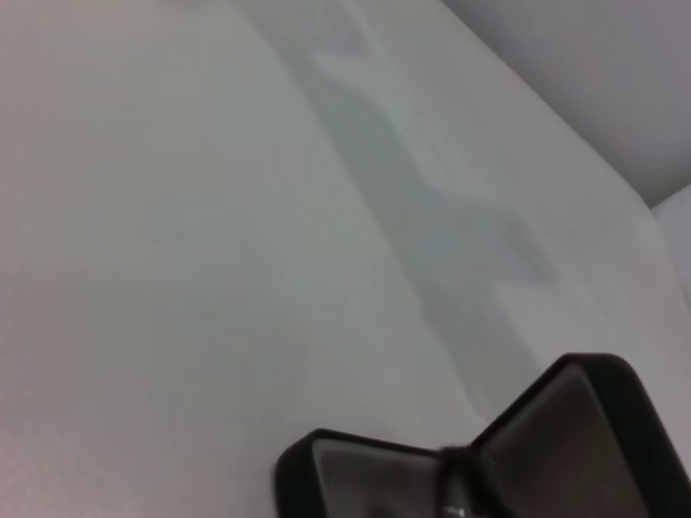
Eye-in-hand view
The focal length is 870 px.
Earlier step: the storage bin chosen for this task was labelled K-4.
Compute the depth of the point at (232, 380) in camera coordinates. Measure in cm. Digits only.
24.8

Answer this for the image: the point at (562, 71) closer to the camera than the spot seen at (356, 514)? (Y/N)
N.

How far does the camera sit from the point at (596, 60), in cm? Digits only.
60.6

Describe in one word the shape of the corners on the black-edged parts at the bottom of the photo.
Rounded

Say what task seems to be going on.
The camera is facing a mostly bare pale surface, and the photo doesn't show clearly what task is being done.

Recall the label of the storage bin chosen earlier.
The storage bin chosen earlier was labelled K-4.

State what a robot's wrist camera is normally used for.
It is normally used to give a close view of what the robot is reaching for or handling.

